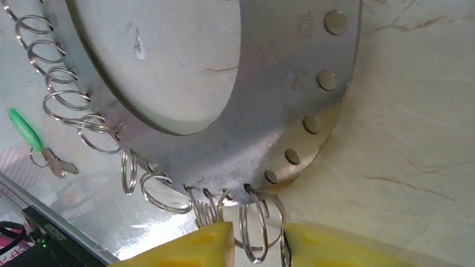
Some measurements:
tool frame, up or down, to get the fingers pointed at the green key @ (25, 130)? Shift down.
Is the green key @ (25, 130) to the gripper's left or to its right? Pretty sure it's left.
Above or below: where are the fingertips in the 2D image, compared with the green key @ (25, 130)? The fingertips appear below the green key @ (25, 130) in the 2D image.
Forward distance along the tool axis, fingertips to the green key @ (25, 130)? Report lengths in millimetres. Roughly 144mm ahead of the tips.
